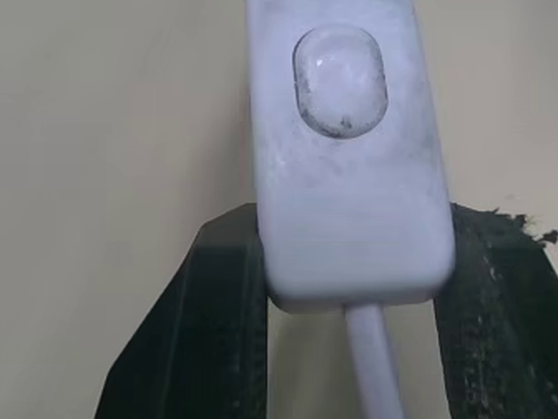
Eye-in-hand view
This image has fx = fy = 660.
Q1. Estimate the distance from the camera to the surface at (125, 95). I need it in centimetres. Reply in plain English.
A1. Approximately 17.0cm.

Q2. Identify whichever of the surface at (110, 413) and the surface at (269, 52) lies farther from the camera. Reply in plain English.
A2. That's the surface at (269, 52).

Q3. What's the range from the camera to the surface at (123, 354) in centimetres? Reply in plain English.
A3. Depth: 6.8cm.

Q4. Find the distance between the surface at (110, 413) and the surface at (125, 95). I need it in centimetres. Reply in plain English.
A4. roughly 12.0cm

Q5. Looking at this photo, what's the depth of the surface at (244, 378) in centimetres? Reply in plain English.
A5. The depth is 6.5cm.

Q6. Tell me the distance between the camera and the surface at (492, 216). I need it in centimetres. Reply in plain English.
A6. 7.9cm, roughly.

Q7. How far away does the surface at (268, 218) sit from the point where this was shot in centimetres? Reply in plain English.
A7. I'd say 8.1cm.

